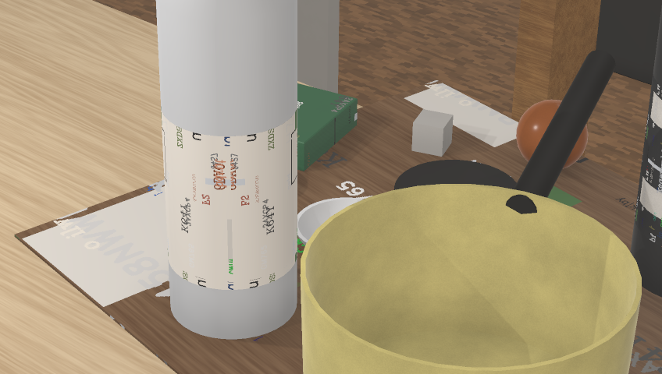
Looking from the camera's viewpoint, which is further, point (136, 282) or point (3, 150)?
point (3, 150)

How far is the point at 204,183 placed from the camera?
3.274ft

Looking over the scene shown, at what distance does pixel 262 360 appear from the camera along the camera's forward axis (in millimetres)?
1036

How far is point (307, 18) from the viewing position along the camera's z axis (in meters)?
2.79

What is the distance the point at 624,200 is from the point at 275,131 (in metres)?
0.35

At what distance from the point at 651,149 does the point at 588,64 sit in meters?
0.08

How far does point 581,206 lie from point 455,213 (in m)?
0.23

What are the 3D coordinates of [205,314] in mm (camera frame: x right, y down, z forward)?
(-84, 85, 1050)

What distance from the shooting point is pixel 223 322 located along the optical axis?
1.05m

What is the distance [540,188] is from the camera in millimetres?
1009

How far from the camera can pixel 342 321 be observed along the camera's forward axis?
3.332ft

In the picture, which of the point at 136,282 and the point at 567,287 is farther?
the point at 136,282

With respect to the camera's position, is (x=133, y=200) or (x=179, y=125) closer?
(x=179, y=125)

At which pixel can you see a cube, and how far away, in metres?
[432,132], 1.272 metres

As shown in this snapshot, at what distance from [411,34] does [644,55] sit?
0.57 m

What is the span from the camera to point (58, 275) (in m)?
1.12

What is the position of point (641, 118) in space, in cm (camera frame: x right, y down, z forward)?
(66.9, -14.7, 338.7)

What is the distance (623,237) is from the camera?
117.5 cm
